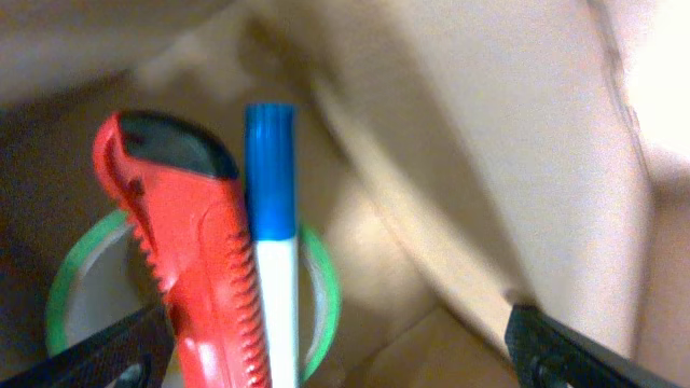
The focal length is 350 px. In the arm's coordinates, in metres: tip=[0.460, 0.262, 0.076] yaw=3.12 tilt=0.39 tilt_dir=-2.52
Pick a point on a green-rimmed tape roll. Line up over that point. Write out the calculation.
Green-rimmed tape roll: pixel (70, 265)
Going straight down, the gripper lands at: (313, 272)
Error right in the picture ≈ -0.072 m
Error up in the picture ≈ 0.011 m
Picture right, in the arm's axes = (cos(yaw), sin(yaw)) = (cos(3.12), sin(3.12)) = (-1.000, 0.022)
Picture up, in the arm's axes = (-sin(yaw), cos(yaw)) = (-0.022, -1.000)
Move = error right * picture right + error up * picture up = -0.072 * (-1.000, 0.022) + 0.011 * (-0.022, -1.000) = (0.072, -0.013) m
Goal = tip + move = (0.460, 0.262) + (0.072, -0.013) = (0.532, 0.249) m
Length of the move = sqrt(0.072^2 + (-0.013)^2) = 0.073 m
Lined up to begin with (within 0.02 m)? 0.073 >= 0.02, so no
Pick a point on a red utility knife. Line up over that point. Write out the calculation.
Red utility knife: pixel (166, 168)
Going straight down, the gripper lands at: (313, 272)
Error right in the picture ≈ -0.042 m
Error up in the picture ≈ 0.041 m
Picture right, in the arm's axes = (cos(yaw), sin(yaw)) = (cos(3.12), sin(3.12)) = (-1.000, 0.022)
Picture up, in the arm's axes = (-sin(yaw), cos(yaw)) = (-0.022, -1.000)
Move = error right * picture right + error up * picture up = -0.042 * (-1.000, 0.022) + 0.041 * (-0.022, -1.000) = (0.041, -0.042) m
Goal = tip + move = (0.460, 0.262) + (0.041, -0.042) = (0.501, 0.220) m
Length of the move = sqrt(0.041^2 + (-0.042)^2) = 0.059 m
Lined up to begin with (within 0.02 m)? 0.059 >= 0.02, so no
